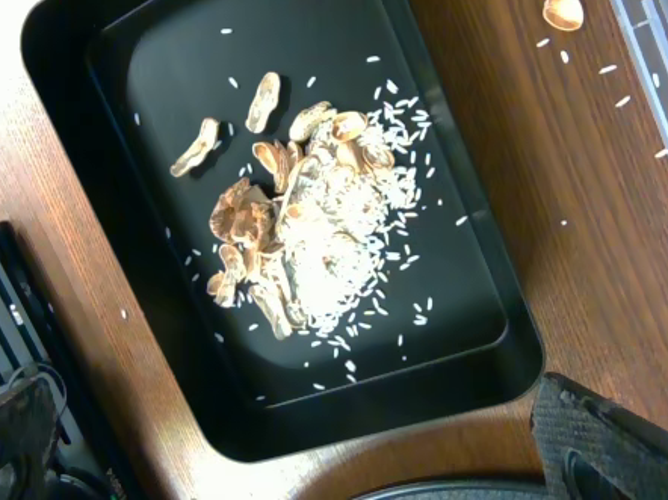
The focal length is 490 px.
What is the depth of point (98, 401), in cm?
34.2
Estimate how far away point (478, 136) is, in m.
0.247
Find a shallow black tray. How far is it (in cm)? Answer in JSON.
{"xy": [117, 136], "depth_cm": 29.0}
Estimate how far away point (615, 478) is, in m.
0.072
